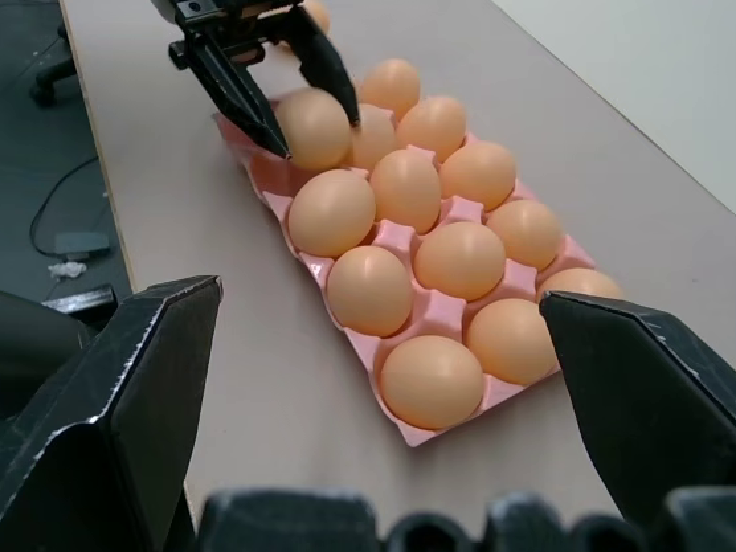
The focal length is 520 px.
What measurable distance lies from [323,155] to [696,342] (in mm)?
229

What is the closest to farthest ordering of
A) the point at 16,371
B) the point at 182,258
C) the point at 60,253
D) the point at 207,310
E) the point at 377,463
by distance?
the point at 207,310 < the point at 377,463 < the point at 182,258 < the point at 16,371 < the point at 60,253

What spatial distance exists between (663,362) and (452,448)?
18.3 cm

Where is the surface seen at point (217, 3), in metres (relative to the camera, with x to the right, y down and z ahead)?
(-0.076, -0.137, 0.256)

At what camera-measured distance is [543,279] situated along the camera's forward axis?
0.276 meters

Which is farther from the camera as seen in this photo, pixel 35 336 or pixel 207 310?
pixel 35 336

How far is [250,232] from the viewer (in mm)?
301

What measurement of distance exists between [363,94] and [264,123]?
0.329ft

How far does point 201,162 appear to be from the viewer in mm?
331

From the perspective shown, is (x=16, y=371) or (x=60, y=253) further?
(x=60, y=253)

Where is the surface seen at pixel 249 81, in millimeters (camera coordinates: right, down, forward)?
(-60, -99, 261)

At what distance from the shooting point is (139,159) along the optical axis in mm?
327

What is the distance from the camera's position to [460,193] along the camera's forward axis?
0.959 feet

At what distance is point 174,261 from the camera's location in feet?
0.927

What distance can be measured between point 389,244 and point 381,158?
0.061 m

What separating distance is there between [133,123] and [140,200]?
0.076 m

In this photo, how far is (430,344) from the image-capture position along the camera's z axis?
0.226 metres

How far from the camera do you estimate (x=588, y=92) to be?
0.431 meters

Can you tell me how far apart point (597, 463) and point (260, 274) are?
0.224 m

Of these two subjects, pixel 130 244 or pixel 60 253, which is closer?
pixel 130 244

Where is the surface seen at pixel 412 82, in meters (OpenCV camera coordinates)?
(0.029, -0.128, 0.343)

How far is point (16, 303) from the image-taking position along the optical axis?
1.325 ft

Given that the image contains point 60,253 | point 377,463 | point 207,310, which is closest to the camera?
point 207,310
